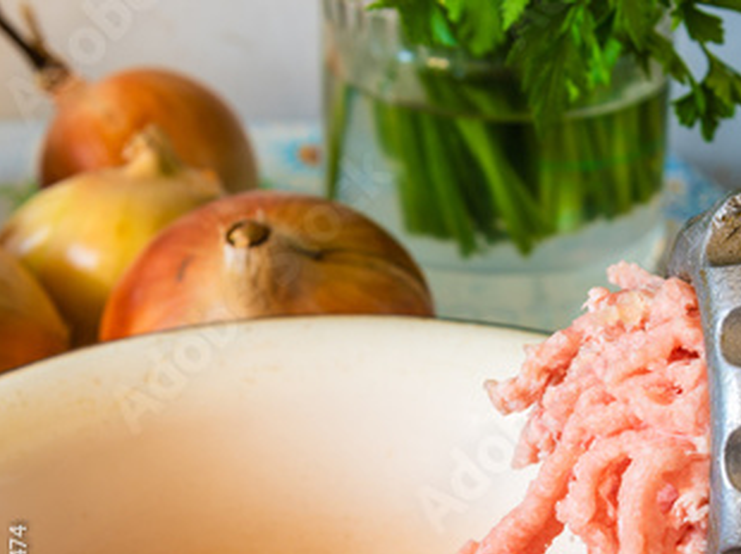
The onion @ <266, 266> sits 504 millimetres from the camera.
